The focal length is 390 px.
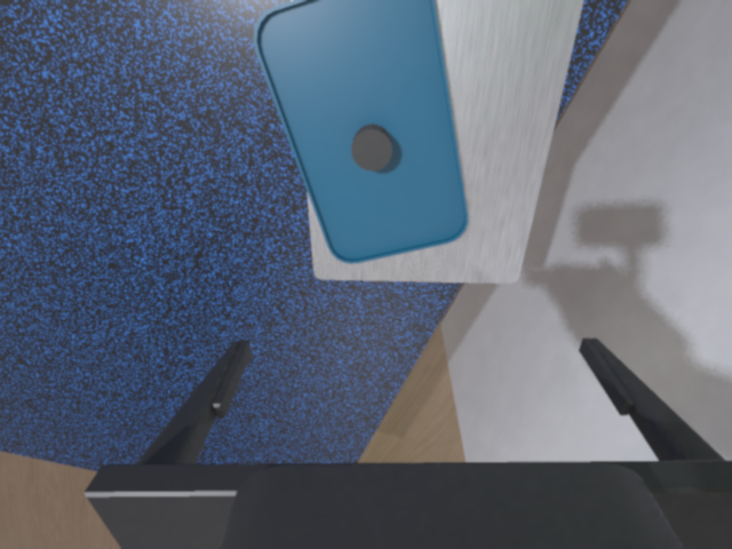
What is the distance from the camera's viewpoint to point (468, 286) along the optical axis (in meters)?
1.340

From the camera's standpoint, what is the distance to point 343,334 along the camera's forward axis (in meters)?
0.520

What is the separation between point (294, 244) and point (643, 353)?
0.558 m

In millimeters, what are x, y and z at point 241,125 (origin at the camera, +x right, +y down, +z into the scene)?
(-120, -145, 390)

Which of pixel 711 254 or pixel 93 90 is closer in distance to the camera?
pixel 93 90

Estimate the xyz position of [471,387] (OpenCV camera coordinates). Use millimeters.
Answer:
(299, 316, 1092)

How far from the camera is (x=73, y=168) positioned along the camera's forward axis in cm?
42.2

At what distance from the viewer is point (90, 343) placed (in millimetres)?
549

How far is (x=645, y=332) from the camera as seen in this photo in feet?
1.985

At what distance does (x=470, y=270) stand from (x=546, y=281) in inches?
21.28

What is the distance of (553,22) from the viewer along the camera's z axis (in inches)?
13.00

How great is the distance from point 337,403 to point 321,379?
5.3cm

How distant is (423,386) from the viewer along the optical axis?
165.2 centimetres

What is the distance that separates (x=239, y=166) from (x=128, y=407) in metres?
0.437

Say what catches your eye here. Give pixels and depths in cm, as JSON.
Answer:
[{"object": "cap", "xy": [372, 148], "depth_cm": 36.4}, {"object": "tray", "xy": [353, 88], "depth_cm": 36.3}]

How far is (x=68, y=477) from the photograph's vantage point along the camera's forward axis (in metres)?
2.104
